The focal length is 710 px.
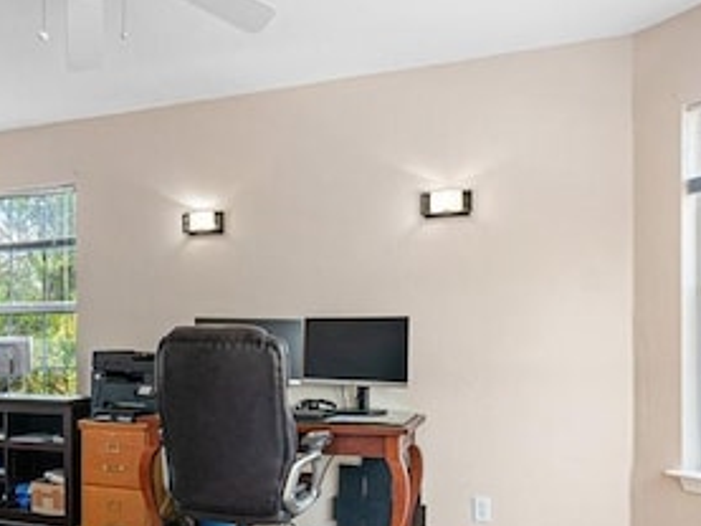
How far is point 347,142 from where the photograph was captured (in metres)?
4.14

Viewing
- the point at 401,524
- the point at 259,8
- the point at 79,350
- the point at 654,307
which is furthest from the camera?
the point at 79,350

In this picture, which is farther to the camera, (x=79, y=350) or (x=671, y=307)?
(x=79, y=350)

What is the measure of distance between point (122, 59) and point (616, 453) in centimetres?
308

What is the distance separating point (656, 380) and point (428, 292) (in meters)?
1.09

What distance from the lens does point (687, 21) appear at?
146 inches

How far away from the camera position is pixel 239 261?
4.19 metres

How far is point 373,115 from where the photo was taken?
4130mm

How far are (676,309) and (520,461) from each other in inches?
37.9

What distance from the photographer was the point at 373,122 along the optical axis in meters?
4.12

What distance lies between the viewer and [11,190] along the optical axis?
462 cm

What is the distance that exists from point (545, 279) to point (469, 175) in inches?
25.4

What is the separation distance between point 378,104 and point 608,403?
1.90m

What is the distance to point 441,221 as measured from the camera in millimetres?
3986

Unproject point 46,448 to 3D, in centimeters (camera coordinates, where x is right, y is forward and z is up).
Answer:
(-179, 388, -109)

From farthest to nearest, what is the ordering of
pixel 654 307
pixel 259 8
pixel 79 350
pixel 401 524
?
pixel 79 350, pixel 654 307, pixel 401 524, pixel 259 8

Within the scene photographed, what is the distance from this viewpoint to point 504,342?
3842 mm

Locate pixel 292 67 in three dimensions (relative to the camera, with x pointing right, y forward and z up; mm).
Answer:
(-341, 3959, 1010)

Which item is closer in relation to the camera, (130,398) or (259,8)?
(259,8)

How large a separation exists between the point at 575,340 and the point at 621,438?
0.50 metres

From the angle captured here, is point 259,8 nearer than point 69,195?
Yes

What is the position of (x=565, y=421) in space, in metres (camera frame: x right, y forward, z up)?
(1.00, 3.74, -0.79)

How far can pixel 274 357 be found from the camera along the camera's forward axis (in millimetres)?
2743
